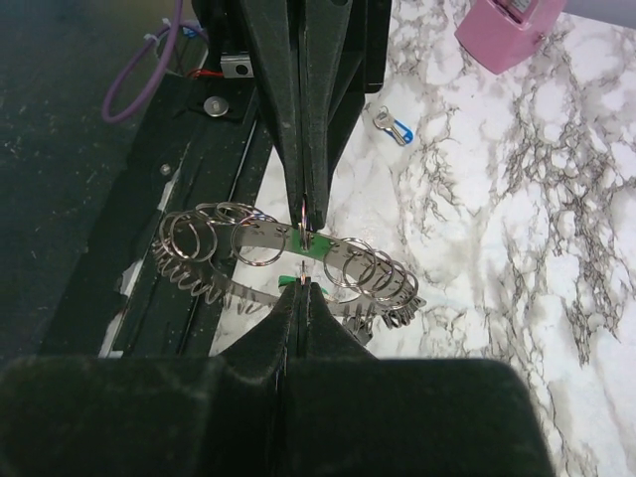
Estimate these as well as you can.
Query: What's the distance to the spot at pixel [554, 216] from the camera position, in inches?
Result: About 18.5 in from the camera.
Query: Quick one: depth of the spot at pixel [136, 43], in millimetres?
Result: The depth is 502 mm.
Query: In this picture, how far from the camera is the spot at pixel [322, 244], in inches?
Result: About 6.3 in.
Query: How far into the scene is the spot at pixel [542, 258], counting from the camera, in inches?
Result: Approximately 17.6 in.
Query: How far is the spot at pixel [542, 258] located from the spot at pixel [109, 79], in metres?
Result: ~0.562 m
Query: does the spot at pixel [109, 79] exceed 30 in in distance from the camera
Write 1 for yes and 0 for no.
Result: 0
